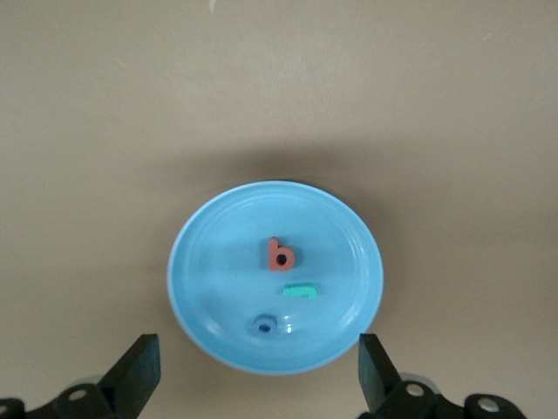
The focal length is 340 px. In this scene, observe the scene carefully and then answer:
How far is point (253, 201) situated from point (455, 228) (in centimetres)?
19.7

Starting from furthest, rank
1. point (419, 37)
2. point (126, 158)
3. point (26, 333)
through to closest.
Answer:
1. point (26, 333)
2. point (126, 158)
3. point (419, 37)

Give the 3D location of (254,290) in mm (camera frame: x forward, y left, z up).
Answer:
(335, 27, -76)

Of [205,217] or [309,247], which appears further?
[309,247]

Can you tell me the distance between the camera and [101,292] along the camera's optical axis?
0.339 m

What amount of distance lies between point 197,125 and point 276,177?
0.084 m

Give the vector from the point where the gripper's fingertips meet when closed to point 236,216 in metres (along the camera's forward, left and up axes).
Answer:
(0.147, 0.031, 0.059)

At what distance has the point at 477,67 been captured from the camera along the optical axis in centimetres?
28.5

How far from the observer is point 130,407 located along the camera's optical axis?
0.121m

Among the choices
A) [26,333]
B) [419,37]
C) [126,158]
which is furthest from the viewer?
[26,333]

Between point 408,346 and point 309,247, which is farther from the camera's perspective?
point 408,346

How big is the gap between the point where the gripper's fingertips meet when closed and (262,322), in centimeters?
18.0

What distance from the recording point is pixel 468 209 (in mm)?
321

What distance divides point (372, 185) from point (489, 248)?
13.7 centimetres

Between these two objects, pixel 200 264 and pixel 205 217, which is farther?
pixel 200 264

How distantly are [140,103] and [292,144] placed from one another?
13.6cm

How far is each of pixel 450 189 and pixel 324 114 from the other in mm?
138

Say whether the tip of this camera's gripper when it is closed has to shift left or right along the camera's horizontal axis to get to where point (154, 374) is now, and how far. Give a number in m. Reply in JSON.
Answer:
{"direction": "left", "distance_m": 0.044}

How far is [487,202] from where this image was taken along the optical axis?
31.9 centimetres

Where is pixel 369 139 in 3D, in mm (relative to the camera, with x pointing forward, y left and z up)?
(302, -78, 66)

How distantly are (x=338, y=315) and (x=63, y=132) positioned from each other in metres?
0.308

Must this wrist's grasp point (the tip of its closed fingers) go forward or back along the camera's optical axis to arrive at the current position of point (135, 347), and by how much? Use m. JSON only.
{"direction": "back", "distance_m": 0.031}

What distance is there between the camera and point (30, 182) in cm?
30.8

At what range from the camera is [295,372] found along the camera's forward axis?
1.107 ft

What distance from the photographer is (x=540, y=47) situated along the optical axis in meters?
0.281

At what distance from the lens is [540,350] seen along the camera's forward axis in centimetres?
36.4

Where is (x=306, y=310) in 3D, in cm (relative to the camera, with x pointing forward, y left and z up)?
(34.1, -2.5, -9.8)
